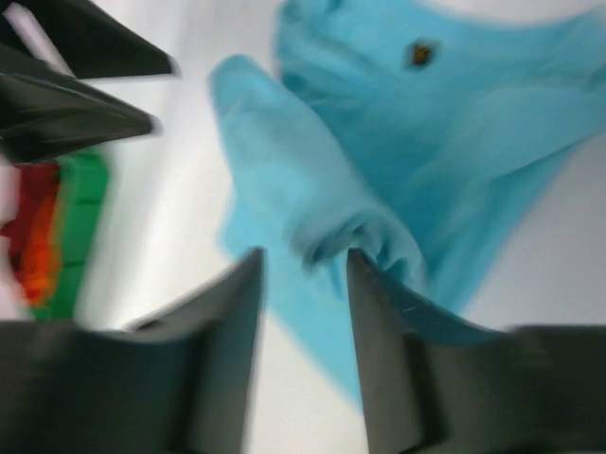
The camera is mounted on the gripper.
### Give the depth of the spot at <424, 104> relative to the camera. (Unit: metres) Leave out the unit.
0.230

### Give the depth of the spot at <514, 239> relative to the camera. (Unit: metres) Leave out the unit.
0.197

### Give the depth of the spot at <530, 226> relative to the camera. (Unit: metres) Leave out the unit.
0.193

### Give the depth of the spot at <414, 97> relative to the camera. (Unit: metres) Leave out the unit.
0.235

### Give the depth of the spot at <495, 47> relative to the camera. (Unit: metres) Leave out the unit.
0.207

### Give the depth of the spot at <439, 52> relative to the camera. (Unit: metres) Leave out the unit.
0.225

